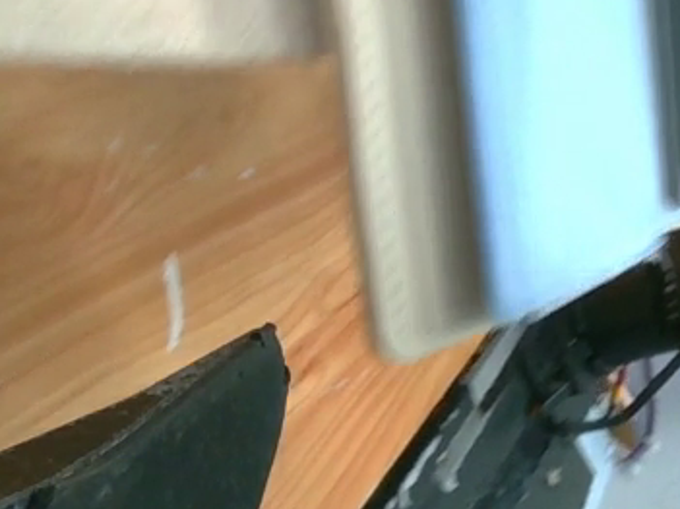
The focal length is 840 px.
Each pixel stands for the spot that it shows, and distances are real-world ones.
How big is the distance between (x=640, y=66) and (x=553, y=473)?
0.365m

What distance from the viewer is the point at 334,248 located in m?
0.381

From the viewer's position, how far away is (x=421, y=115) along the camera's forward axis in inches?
4.57

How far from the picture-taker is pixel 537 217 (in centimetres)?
12.3

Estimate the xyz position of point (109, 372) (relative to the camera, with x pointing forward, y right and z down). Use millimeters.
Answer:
(278, -68, 36)

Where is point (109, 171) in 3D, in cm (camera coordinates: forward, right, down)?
(30.1, -7.4, -2.8)

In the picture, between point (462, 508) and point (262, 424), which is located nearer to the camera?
point (262, 424)

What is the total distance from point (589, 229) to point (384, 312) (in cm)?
3.9

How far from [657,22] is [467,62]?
6.2cm

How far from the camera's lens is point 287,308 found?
0.347 metres

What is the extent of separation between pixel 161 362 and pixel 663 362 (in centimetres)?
38.6

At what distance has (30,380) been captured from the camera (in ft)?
0.848

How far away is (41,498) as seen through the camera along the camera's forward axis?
0.084 m

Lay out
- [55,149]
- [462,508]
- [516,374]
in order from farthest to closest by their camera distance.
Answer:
[516,374], [462,508], [55,149]

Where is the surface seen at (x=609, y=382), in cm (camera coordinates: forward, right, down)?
(55.3, 18.4, 8.8)

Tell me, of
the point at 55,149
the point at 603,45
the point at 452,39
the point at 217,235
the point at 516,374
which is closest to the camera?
the point at 452,39

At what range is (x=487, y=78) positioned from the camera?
0.379ft

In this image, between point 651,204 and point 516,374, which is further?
point 516,374

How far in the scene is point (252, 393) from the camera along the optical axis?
0.447 ft

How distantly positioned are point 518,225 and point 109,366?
18.8cm

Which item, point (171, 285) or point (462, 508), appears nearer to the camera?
point (171, 285)

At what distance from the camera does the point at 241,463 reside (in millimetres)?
132

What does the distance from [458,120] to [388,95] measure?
0.010 metres
